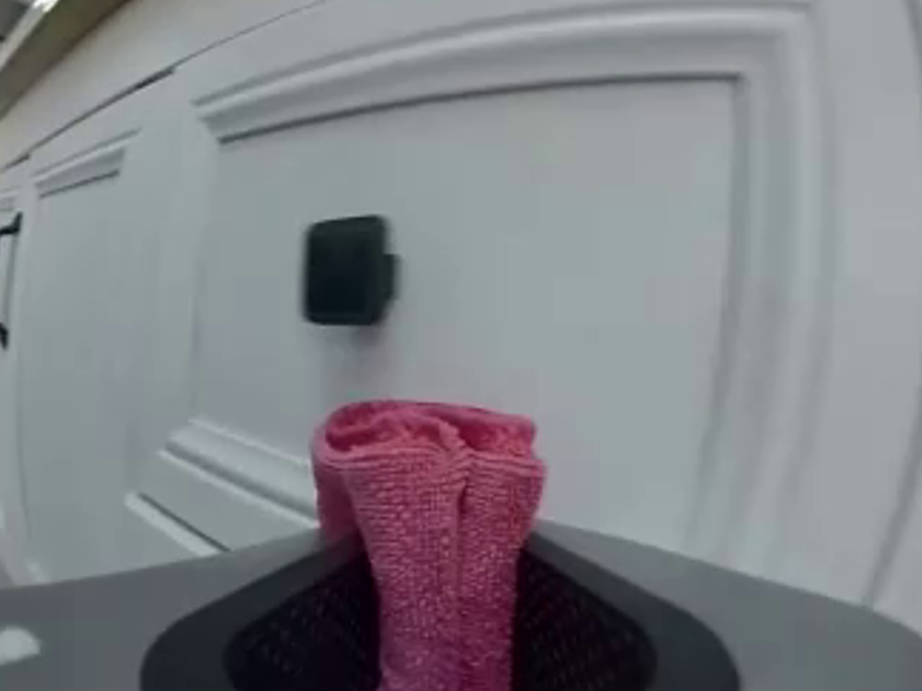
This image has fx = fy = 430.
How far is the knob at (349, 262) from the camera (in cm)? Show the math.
Actual span ≈ 3.1 cm
Endpoints: (349, 218), (349, 326)
Span in pixels = 326 − 218 = 108 px
Distance = focal length × actual span ÷ span in pixels = 430 × 3.1 ÷ 108 = 12.3 cm
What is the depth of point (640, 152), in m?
0.10
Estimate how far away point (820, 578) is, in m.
0.08
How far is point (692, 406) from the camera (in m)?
0.10
